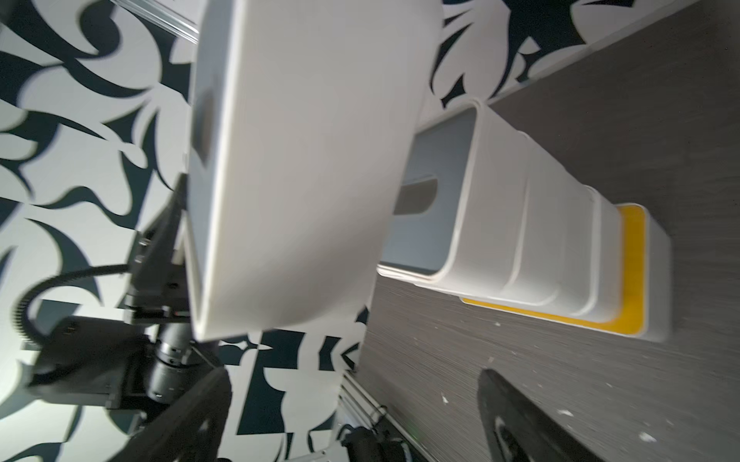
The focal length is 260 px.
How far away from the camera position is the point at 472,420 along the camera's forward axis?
452 mm

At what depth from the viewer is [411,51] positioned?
2.91 inches

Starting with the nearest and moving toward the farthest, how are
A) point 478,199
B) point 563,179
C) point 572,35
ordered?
1. point 478,199
2. point 563,179
3. point 572,35

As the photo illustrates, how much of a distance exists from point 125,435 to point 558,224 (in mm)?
887

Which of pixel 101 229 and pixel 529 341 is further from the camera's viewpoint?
pixel 101 229

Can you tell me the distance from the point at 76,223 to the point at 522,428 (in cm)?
79.2

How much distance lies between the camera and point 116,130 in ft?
1.887

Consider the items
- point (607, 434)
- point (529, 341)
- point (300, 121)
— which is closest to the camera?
point (300, 121)

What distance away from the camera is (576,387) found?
1.132ft

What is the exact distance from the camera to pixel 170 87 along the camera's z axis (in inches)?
24.50

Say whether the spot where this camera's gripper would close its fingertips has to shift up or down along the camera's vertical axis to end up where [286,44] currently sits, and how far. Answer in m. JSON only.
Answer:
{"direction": "up", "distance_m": 0.089}

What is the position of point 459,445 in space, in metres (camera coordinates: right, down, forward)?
(0.184, 0.352, 0.459)

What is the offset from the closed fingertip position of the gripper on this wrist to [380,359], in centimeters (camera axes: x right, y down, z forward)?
(6.6, 26.9, 61.1)

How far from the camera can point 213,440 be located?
0.084 m

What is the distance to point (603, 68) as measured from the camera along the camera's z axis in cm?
41.4

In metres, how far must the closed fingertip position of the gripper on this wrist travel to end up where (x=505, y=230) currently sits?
0.142

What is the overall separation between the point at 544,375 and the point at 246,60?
497 millimetres

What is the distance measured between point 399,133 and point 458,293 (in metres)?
0.141

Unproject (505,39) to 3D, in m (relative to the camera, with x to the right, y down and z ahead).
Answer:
(0.276, -0.334, 0.478)

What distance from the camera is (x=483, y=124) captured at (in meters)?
0.167

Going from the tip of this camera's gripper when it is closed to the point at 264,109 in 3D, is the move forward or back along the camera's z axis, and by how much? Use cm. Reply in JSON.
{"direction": "back", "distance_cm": 3.6}

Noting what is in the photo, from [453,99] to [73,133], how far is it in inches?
33.48

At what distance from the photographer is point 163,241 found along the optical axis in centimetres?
17.8

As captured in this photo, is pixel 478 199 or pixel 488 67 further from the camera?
pixel 488 67

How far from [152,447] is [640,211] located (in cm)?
40.5

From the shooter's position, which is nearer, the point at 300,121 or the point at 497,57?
the point at 300,121

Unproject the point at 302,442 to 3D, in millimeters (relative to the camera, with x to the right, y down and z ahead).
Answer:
(-156, 568, 753)
